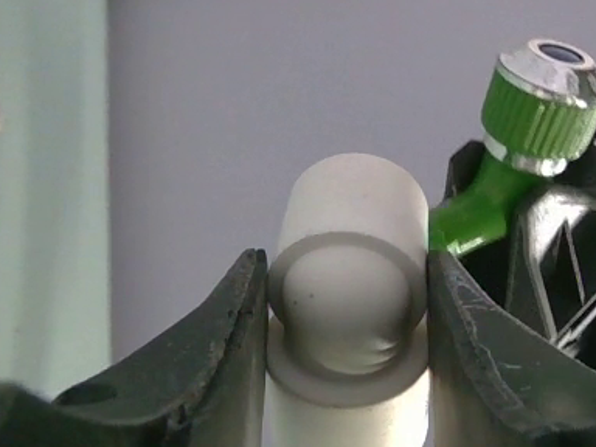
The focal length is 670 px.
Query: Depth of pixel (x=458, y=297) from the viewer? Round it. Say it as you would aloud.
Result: eleven centimetres
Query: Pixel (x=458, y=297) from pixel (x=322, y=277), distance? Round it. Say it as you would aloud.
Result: three centimetres
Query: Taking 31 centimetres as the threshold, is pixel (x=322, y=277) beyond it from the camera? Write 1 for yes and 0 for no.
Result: 0
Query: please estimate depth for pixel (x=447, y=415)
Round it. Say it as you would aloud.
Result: eleven centimetres
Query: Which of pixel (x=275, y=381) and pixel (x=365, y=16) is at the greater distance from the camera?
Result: pixel (x=365, y=16)
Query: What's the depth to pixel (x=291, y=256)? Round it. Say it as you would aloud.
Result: thirteen centimetres
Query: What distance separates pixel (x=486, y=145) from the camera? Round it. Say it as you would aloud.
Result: twenty-three centimetres
